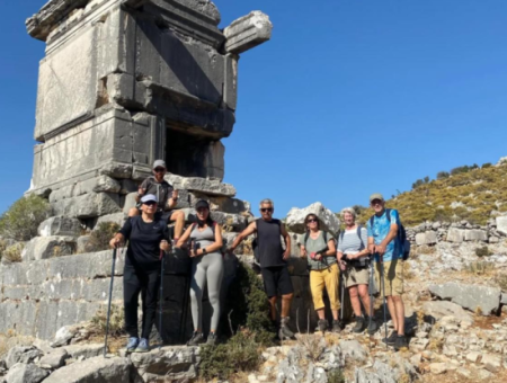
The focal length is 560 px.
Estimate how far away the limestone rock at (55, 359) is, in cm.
575.8
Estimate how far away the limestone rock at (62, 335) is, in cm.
660.9
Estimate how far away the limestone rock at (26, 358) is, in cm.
594.1
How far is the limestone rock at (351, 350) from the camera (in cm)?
674.6
